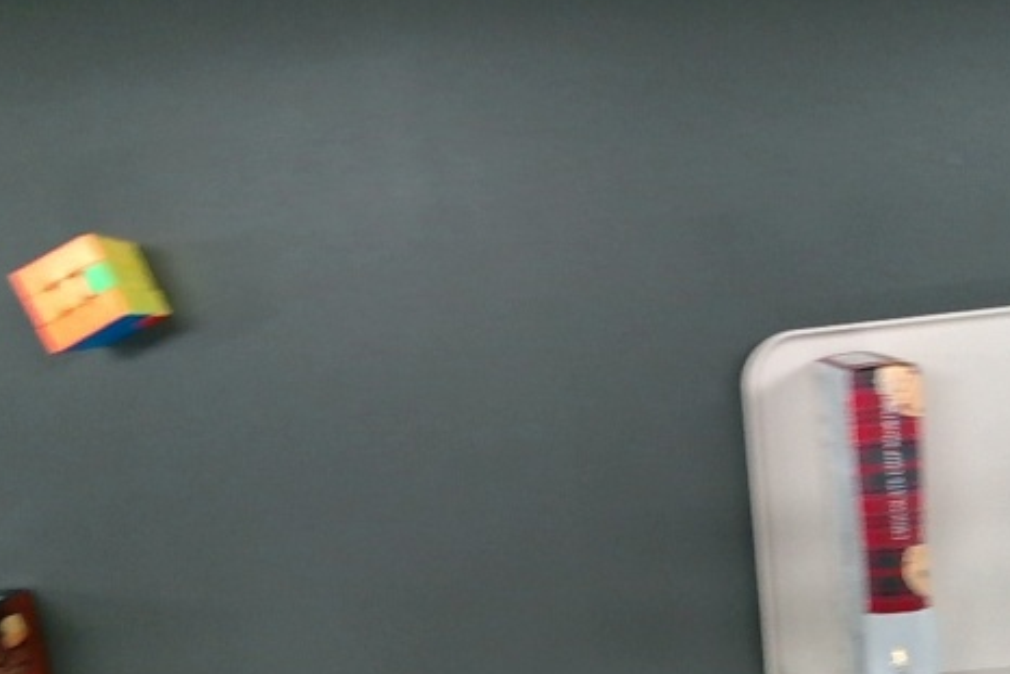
Input: Any red cookie box in view?
Output: Yes
Input: Where in the image can you see a colourful cube?
Output: x=89, y=291
